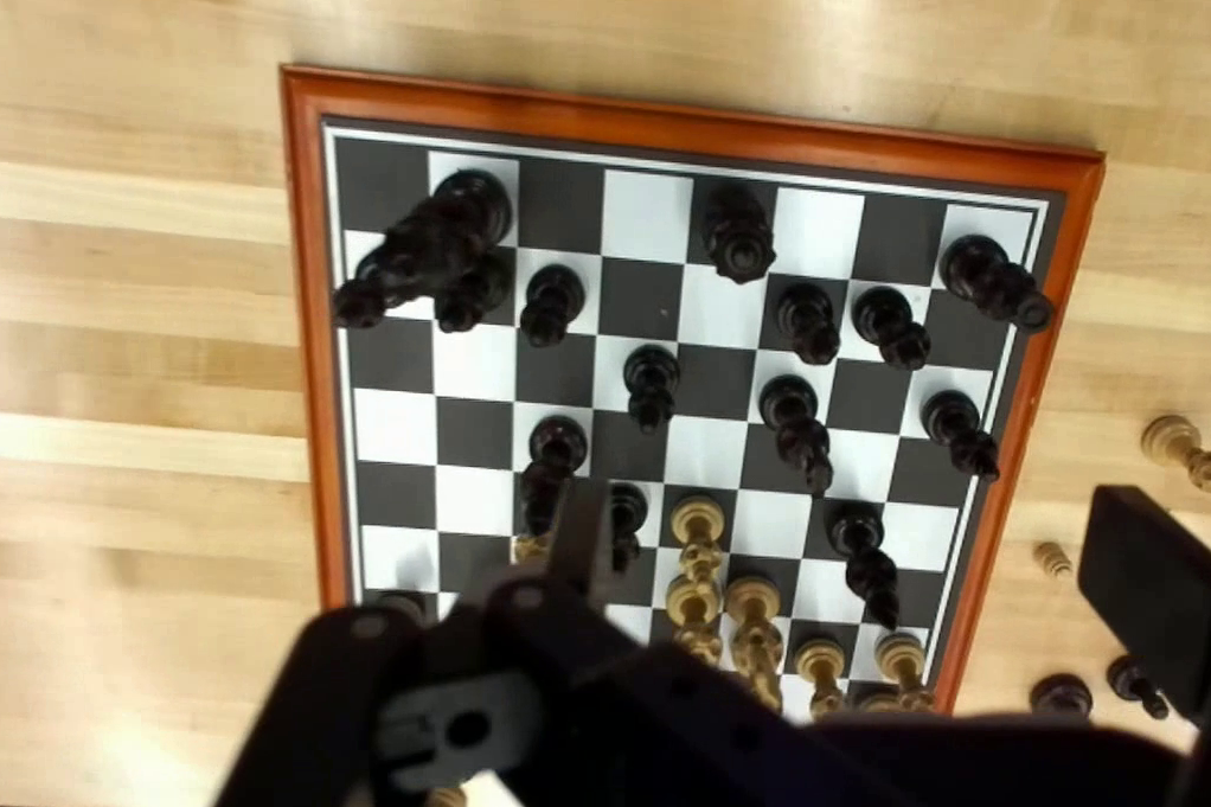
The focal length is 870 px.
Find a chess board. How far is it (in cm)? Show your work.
Pixel: (706, 447)
Endpoints: (308, 369), (1023, 445)
Apparent size = √((1023 − 308)² + (445 − 369)²) = 719 px
Real size ≈ 36.8 cm
Depth = focal length × real size / apparent size = 870 × 36.8 / 719 = 44.5 cm
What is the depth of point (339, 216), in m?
0.40
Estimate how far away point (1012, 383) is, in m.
0.44
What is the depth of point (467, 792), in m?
0.56
